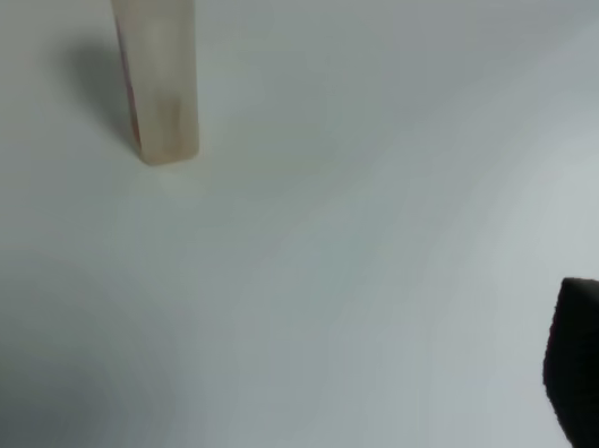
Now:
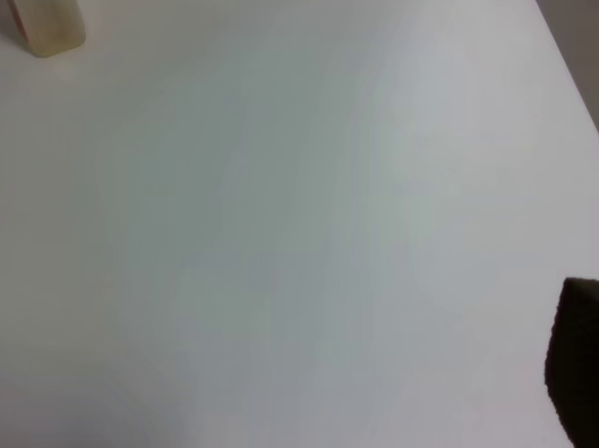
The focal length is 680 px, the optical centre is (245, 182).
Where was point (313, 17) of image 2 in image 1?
[437, 166]
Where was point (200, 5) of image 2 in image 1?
[320, 132]
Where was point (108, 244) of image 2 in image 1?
[185, 398]
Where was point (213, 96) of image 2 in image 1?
[319, 240]
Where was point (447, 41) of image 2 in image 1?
[583, 220]
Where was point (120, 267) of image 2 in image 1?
[194, 429]
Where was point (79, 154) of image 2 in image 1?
[172, 283]
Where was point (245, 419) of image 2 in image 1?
out of view
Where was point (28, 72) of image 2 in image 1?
[136, 180]
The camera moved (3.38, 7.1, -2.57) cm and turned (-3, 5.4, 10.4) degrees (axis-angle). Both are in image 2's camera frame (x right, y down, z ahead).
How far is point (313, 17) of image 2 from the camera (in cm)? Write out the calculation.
In image 1: (437, 166)
Lens distortion: small
With the camera's turn undone = (437, 166) rotated by (3, -5.4, -10.4) degrees = (361, 103)
Shift in y = 103 − 17 = 86 px
Pixels from centre = 103 − 182 = -79 px
Depth = (focal length × move down − pixels from centre × move ahead) / shift = (680 × 7.1 − (-79) × (-2.57)) / 86 = (4828 − 203.03) / 86 = 4624.97 / 86 = 53.8 cm
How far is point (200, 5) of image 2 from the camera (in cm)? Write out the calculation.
In image 1: (320, 132)
Lens distortion: small
With the camera's turn undone = (320, 132) rotated by (3, -5.4, -10.4) degrees = (243, 90)
Shift in y = 90 − 5 = 85 px
Pixels from centre = 90 − 182 = -92 px
Depth = (focal length × move down − pixels from centre × move ahead) / shift = (680 × 7.1 − (-92) × (-2.57)) / 85 = (4828 − 236.44) / 85 = 4591.56 / 85 = 54.0 cm
